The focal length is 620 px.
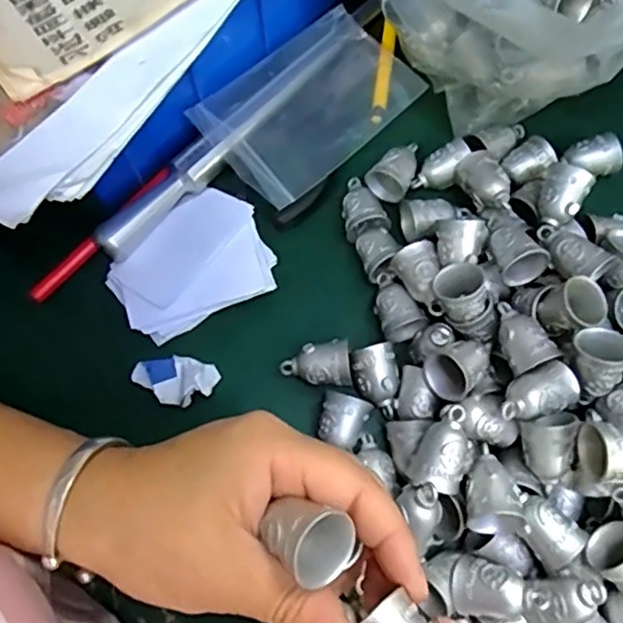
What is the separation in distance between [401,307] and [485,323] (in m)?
0.04

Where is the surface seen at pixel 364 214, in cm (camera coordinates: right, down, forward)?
(2.9, -5.3, 34.1)

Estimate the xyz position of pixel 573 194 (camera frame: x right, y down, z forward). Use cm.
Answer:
(13.5, -6.1, 32.3)

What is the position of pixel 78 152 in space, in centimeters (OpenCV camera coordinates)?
(-10.3, -7.0, 27.5)

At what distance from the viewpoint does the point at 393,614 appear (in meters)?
0.20

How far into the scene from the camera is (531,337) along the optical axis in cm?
29.3

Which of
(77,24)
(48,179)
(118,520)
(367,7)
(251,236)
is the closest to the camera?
(118,520)

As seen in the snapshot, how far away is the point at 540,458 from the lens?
0.28 meters

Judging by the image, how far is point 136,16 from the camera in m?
0.29

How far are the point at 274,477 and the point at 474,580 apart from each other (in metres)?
0.12

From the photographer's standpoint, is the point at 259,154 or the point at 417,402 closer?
the point at 417,402

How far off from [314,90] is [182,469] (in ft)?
0.84

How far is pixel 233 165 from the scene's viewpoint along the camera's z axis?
0.36 metres

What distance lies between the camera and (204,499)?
207 mm

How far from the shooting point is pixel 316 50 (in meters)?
0.38

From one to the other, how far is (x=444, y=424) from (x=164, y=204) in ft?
0.65

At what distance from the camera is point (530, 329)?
295 millimetres

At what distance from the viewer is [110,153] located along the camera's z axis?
0.28 m

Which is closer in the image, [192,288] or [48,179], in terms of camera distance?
[48,179]

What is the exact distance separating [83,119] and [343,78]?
0.541ft

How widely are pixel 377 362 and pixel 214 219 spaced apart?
125 millimetres

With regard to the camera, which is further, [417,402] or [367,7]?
[367,7]

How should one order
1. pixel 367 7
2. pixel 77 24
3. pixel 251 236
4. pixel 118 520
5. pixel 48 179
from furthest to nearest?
1. pixel 367 7
2. pixel 251 236
3. pixel 77 24
4. pixel 48 179
5. pixel 118 520
